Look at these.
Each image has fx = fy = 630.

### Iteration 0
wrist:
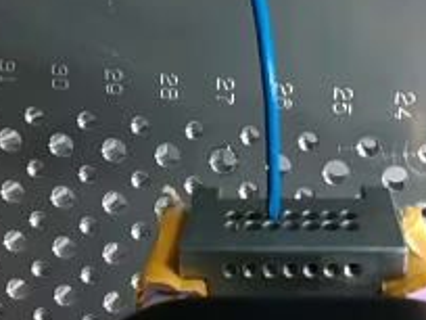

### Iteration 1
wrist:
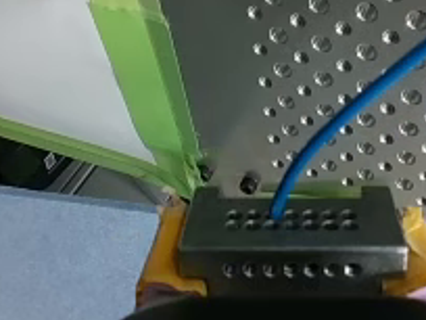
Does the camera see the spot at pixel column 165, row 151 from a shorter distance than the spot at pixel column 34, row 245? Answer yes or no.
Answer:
Yes
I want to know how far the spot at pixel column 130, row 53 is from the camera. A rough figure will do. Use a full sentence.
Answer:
The spot at pixel column 130, row 53 is at a depth of 33 centimetres.
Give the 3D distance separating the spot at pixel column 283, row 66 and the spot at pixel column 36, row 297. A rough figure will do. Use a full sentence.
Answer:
The estimated distance from the spot at pixel column 36, row 297 to the spot at pixel column 283, row 66 is 33 centimetres.
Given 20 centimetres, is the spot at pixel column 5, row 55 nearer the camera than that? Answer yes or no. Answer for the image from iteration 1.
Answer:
No

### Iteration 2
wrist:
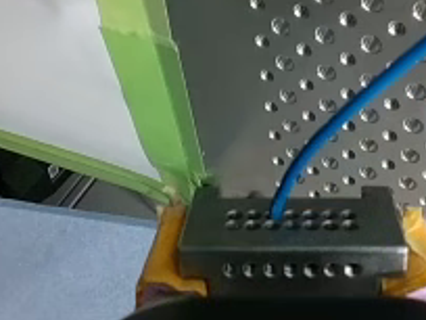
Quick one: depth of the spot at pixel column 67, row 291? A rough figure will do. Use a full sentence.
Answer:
Measured from the camera, the spot at pixel column 67, row 291 is 51 centimetres away.
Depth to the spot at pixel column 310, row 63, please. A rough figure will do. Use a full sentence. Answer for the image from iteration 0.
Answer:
The camera's distance to the spot at pixel column 310, row 63 comes out to 20 centimetres.

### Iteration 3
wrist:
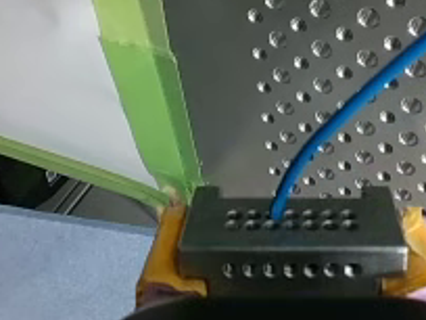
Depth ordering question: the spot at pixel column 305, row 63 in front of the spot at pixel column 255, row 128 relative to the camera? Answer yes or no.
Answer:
Yes
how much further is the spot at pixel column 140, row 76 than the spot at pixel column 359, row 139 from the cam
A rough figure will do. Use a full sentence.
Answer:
Relative to the camera, the spot at pixel column 140, row 76 is deeper than the spot at pixel column 359, row 139 by 5 centimetres.
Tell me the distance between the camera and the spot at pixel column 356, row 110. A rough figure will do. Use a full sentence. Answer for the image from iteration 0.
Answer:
The camera is separated from the spot at pixel column 356, row 110 by 20 centimetres.
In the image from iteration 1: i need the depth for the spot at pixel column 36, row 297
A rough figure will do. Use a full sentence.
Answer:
In camera coordinates, the spot at pixel column 36, row 297 has a depth of 53 centimetres.
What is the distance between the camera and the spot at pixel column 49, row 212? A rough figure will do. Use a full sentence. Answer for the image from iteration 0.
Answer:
The distance between the lens and the spot at pixel column 49, row 212 is 24 centimetres.
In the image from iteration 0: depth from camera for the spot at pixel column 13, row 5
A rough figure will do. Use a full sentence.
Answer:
The distance between the lens and the spot at pixel column 13, row 5 is 23 centimetres.
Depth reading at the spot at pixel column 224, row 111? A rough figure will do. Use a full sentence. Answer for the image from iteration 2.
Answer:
The photo places the spot at pixel column 224, row 111 at a depth of 33 centimetres.
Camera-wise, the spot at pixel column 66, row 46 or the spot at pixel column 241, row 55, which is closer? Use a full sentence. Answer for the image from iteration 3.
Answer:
From the camera's viewpoint, the closer of the spot at pixel column 66, row 46 and the spot at pixel column 241, row 55 is the spot at pixel column 241, row 55.
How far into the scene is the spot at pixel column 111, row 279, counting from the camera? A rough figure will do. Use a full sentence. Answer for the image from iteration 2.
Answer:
Seen from the camera, the spot at pixel column 111, row 279 lies at a depth of 48 centimetres.
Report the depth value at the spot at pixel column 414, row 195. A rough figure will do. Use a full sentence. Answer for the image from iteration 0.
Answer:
Seen from the camera, the spot at pixel column 414, row 195 lies at a depth of 20 centimetres.
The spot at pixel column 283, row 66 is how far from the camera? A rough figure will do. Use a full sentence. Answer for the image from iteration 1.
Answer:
The distance from the camera to the spot at pixel column 283, row 66 is 29 centimetres.
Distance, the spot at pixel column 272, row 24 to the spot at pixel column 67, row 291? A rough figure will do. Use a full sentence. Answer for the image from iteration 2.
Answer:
distance from the spot at pixel column 272, row 24 to the spot at pixel column 67, row 291 is roughly 32 centimetres
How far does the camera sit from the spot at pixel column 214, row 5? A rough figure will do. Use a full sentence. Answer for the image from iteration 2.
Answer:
The distance between the lens and the spot at pixel column 214, row 5 is 28 centimetres.
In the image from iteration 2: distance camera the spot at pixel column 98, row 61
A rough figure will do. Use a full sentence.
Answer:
The depth of the spot at pixel column 98, row 61 is 35 centimetres.
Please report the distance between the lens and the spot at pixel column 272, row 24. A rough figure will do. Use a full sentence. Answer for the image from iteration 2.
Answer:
In camera coordinates, the spot at pixel column 272, row 24 has a depth of 27 centimetres.
